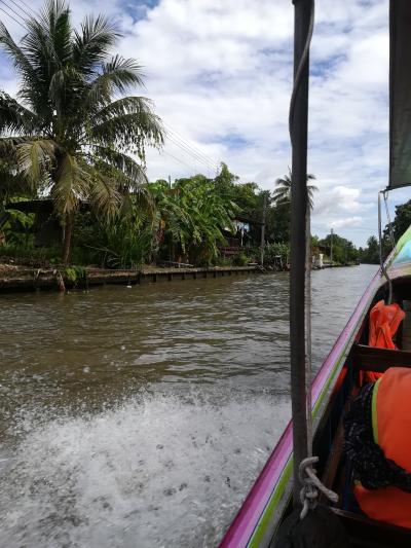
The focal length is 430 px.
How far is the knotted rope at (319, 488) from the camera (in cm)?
109.2
